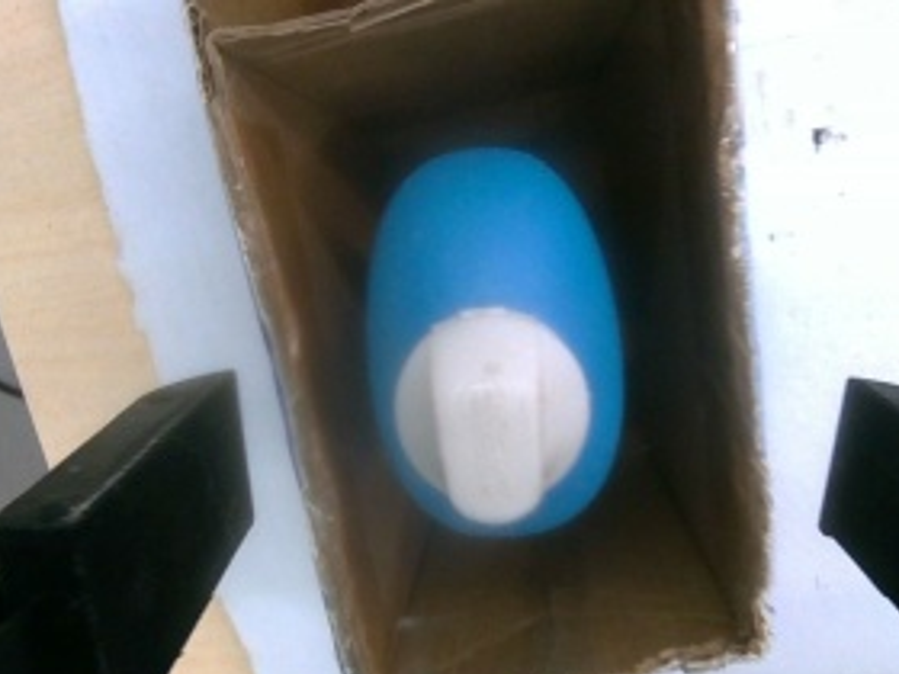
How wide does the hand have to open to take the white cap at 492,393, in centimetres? ~3.2 centimetres
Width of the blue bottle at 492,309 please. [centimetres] ~4.9 centimetres
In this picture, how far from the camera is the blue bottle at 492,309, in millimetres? ~122 millimetres
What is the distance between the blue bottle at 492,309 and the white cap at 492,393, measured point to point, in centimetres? ~2.0 centimetres
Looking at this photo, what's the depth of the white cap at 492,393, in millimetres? ~108 millimetres
